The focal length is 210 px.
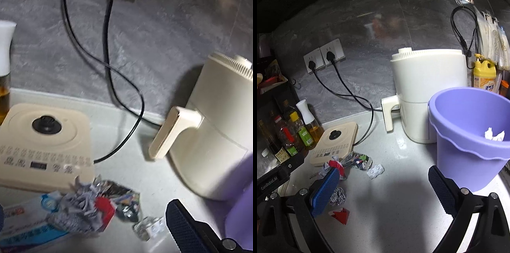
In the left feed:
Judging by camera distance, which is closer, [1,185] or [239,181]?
[1,185]

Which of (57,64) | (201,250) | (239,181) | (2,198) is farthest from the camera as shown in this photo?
(57,64)

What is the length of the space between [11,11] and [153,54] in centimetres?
31.8

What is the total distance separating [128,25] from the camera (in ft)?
1.30

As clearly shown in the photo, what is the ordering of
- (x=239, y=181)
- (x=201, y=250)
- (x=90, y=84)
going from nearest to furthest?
1. (x=201, y=250)
2. (x=239, y=181)
3. (x=90, y=84)

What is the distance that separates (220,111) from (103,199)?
0.25 meters

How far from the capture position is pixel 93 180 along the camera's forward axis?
291 millimetres

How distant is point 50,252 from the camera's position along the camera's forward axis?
0.654 feet

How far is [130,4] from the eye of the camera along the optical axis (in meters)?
0.37

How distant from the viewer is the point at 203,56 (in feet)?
1.53

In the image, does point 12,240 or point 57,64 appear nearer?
point 12,240

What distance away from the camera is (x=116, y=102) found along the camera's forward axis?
486mm

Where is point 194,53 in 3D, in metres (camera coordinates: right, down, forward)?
(0.170, -0.177, 0.458)

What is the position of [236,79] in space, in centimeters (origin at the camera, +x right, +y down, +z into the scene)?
(18.8, -8.0, 30.5)

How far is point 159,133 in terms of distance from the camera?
0.41 m

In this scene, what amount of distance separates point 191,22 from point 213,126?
245 millimetres

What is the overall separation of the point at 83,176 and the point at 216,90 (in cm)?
27.6

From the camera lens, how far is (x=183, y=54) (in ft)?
1.50

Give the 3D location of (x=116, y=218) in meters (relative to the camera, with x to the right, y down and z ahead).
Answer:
(-0.010, 0.135, 0.280)

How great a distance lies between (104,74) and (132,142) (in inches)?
6.55

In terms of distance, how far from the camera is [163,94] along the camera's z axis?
50.2 cm

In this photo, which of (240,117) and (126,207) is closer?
(126,207)

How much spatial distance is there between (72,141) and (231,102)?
0.940 feet
